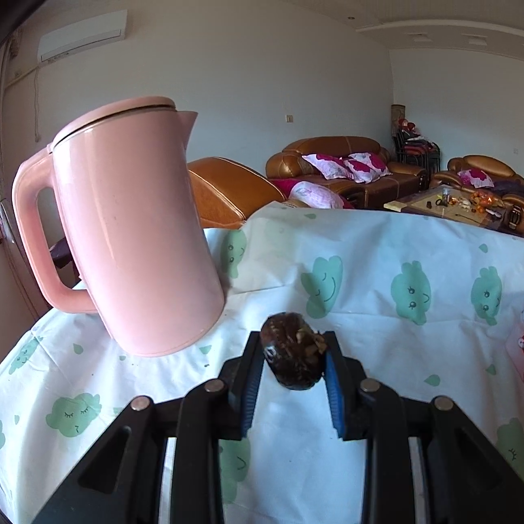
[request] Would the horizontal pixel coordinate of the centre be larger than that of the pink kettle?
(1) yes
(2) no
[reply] (1)
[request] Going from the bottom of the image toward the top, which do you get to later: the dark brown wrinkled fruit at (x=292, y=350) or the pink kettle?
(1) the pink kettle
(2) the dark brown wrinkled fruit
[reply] (1)
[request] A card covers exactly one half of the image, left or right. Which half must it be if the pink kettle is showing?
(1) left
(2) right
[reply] (2)
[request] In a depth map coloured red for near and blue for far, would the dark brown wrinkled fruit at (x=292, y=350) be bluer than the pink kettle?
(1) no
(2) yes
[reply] (1)
